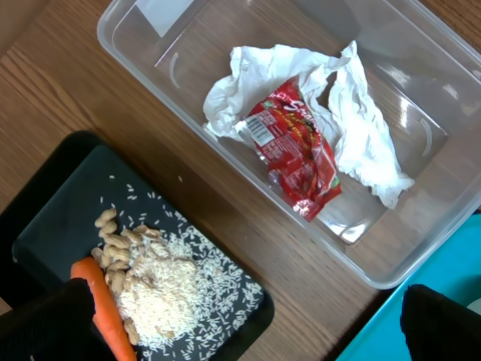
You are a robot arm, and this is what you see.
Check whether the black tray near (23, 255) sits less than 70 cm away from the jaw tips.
yes
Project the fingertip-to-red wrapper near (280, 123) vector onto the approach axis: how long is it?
21.9 cm
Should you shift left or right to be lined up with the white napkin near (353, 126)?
right
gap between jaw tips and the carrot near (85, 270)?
29.4 cm
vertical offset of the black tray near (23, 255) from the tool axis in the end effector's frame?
down 16.0 cm
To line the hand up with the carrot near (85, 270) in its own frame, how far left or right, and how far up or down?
left 16.7 cm / down 15.5 cm
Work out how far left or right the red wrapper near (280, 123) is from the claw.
right 2.8 cm
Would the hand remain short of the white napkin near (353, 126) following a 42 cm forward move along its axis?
no
